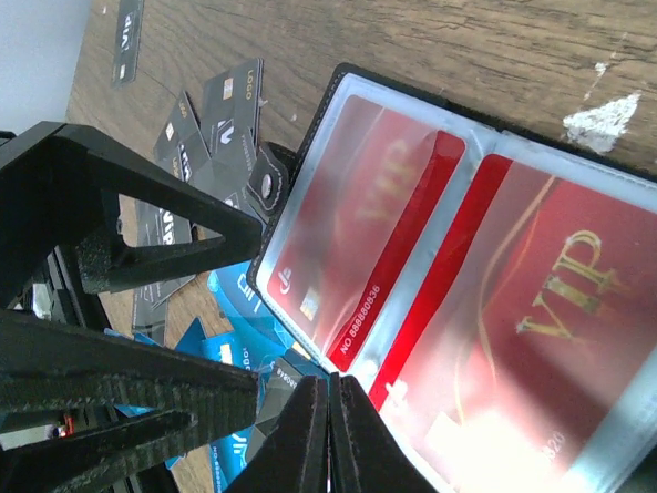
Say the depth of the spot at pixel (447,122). 129 mm.
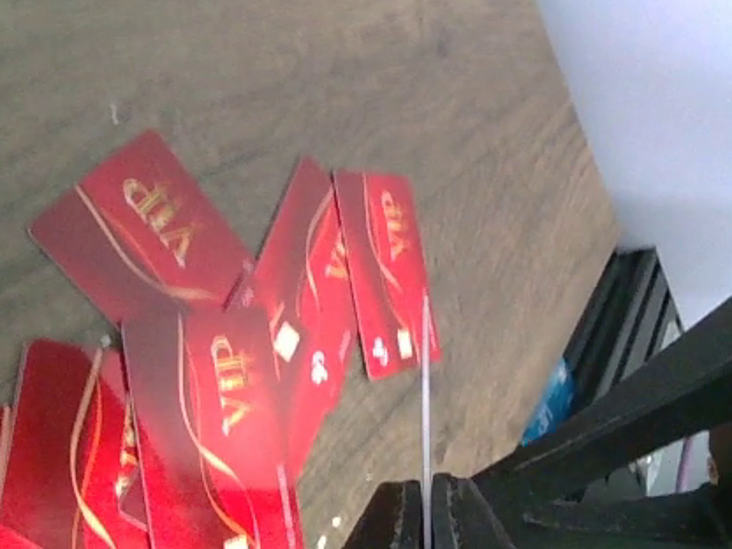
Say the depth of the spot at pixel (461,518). 78 mm.
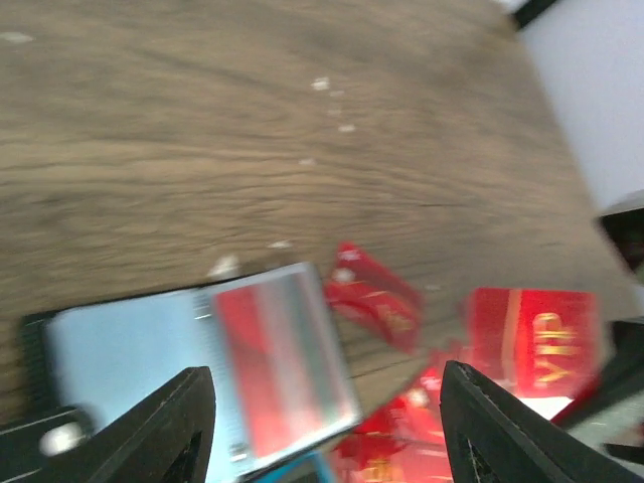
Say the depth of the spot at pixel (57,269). 183 mm.
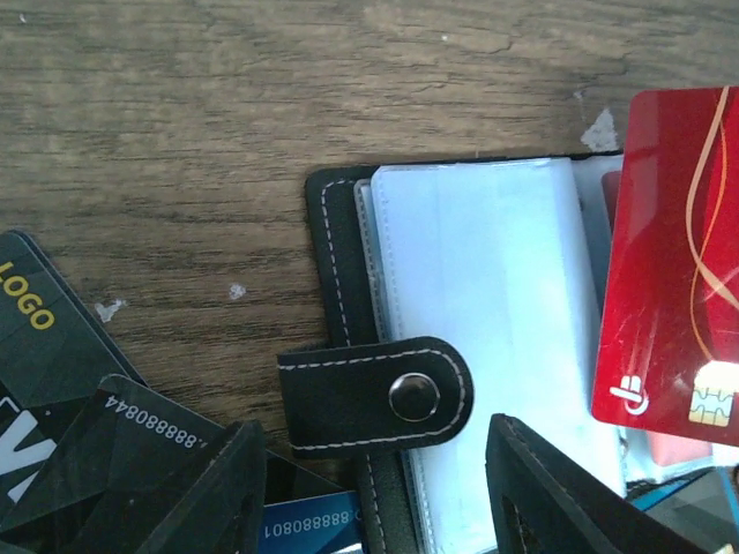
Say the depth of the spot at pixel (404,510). 106 mm.
